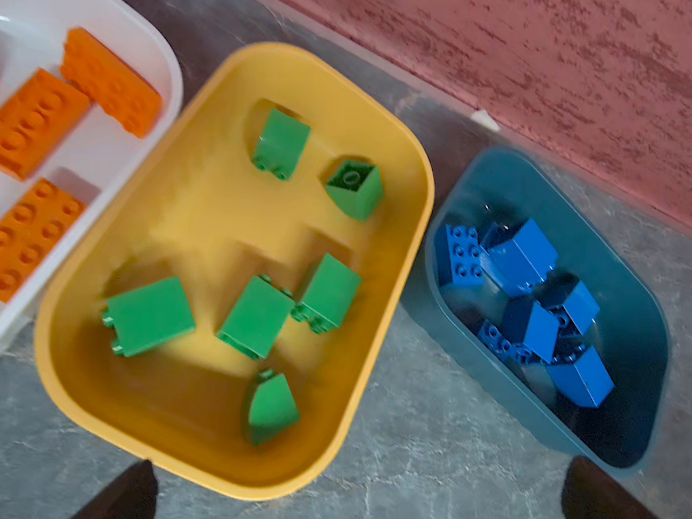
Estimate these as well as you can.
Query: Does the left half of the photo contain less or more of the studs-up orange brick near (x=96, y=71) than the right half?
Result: more
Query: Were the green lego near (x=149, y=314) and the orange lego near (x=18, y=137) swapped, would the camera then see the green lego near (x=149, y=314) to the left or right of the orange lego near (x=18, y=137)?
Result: left
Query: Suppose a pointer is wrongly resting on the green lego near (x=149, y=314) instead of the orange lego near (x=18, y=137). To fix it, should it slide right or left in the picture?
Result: left
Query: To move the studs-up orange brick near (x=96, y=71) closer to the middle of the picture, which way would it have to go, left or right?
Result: right
